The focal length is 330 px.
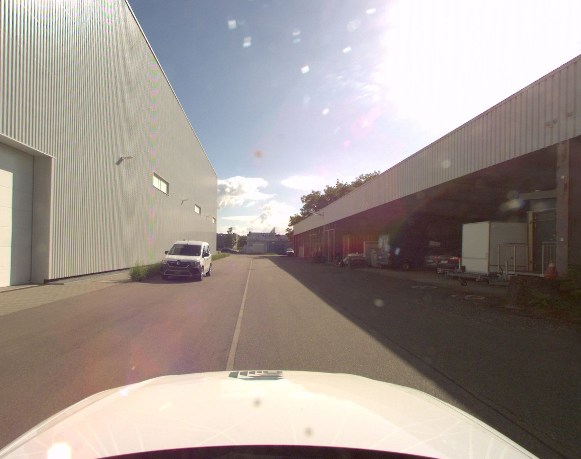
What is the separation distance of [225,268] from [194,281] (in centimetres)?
1016

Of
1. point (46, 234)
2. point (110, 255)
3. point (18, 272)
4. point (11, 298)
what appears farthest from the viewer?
point (110, 255)

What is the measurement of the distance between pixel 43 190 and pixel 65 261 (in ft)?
8.88

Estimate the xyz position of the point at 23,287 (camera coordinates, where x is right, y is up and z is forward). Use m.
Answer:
(-8.57, -1.81, 9.47)

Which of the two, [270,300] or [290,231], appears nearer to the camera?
[270,300]

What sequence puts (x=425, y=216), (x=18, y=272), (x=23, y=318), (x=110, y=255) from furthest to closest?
(x=425, y=216), (x=110, y=255), (x=18, y=272), (x=23, y=318)

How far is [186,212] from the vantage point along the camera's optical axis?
3294 cm

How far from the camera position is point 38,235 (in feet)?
34.2

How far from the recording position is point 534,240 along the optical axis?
39.1 ft

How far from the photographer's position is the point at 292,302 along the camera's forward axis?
9163mm

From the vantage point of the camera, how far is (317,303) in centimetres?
892

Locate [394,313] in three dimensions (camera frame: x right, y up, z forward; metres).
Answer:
(2.28, -1.87, 7.65)

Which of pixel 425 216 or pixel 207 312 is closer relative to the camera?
pixel 207 312

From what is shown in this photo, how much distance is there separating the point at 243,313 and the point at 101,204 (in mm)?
10636

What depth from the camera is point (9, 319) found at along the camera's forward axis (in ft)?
18.4

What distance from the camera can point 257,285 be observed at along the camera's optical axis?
43.3 ft

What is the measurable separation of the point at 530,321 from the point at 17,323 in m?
9.68

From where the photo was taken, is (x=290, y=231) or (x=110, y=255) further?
(x=290, y=231)

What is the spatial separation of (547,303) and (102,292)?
11.3m

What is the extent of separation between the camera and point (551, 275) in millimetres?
8232

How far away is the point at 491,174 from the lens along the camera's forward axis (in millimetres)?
18192

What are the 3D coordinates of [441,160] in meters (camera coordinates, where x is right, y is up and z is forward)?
(5.66, 2.56, 13.58)

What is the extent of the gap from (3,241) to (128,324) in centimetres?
682
